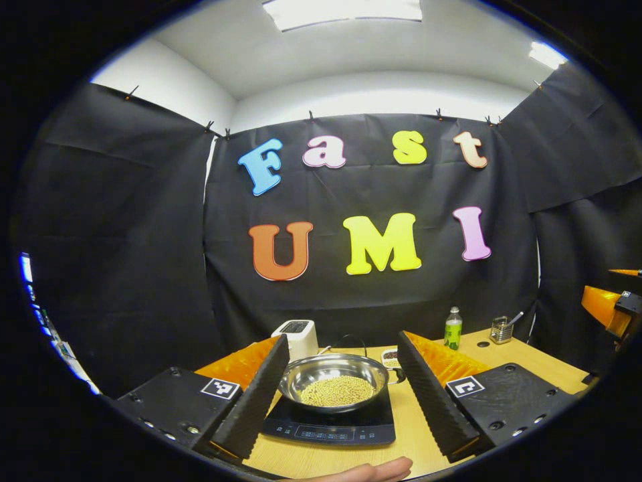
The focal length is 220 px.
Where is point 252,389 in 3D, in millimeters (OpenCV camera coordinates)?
(-35, 77, 72)

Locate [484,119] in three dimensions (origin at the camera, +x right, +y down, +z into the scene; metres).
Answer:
(1.077, -0.968, 0.901)

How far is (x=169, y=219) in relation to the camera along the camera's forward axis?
2.737 feet

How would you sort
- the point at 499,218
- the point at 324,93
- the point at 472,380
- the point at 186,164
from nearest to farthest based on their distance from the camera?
the point at 472,380 < the point at 499,218 < the point at 186,164 < the point at 324,93

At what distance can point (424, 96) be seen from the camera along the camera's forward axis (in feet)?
3.513

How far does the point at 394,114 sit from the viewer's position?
988 mm

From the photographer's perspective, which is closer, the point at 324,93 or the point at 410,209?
the point at 410,209

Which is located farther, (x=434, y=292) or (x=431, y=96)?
(x=431, y=96)

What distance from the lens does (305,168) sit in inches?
40.31

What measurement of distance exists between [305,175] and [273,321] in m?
0.813

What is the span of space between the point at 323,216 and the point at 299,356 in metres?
0.675

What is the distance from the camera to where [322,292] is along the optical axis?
2.995 ft

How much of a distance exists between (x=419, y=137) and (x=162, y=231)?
4.615ft

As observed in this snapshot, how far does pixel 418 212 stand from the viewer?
89.6cm

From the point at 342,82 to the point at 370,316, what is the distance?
2.106m

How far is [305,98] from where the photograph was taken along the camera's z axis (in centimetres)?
152.9

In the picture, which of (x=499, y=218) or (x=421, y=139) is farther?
(x=421, y=139)

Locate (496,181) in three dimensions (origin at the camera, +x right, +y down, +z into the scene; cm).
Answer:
(88.1, -35.8, 77.6)

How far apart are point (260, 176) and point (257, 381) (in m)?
1.116

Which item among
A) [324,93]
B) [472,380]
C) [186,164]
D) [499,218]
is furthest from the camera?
[324,93]

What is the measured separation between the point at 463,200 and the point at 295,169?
85.2 cm

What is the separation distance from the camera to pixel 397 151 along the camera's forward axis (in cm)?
96.0

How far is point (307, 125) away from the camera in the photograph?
107.6cm
